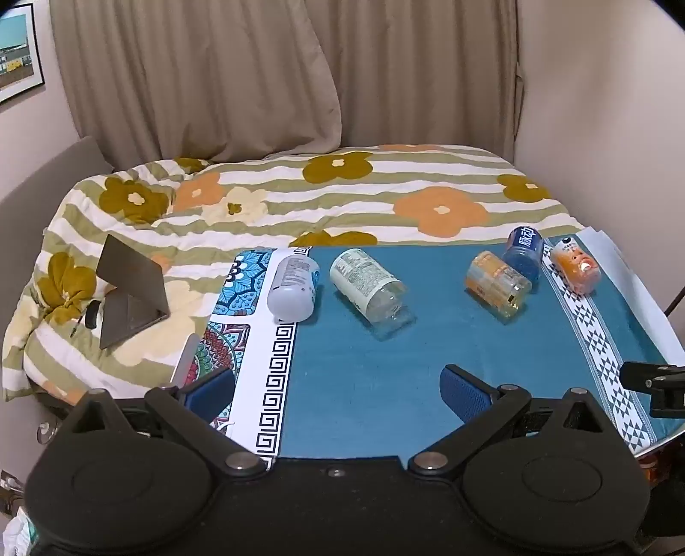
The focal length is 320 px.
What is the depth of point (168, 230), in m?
1.006
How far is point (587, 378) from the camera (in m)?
0.309
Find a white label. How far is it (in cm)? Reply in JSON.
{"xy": [368, 287], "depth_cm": 38.1}
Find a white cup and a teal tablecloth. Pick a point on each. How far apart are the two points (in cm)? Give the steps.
White cup: at (293, 287), depth ≈ 39.4 cm
Teal tablecloth: at (385, 377), depth ≈ 35.9 cm
Offset across the image ≈ 15.2 cm
Depth offset = 39.4 − 35.9 = 3.5 cm
Total distance = √(offset across the image² + depth offset²) = √(15.2² + 3.5²) = 15.6 cm
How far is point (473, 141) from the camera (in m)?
1.409
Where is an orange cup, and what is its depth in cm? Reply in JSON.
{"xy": [576, 265], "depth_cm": 38.8}
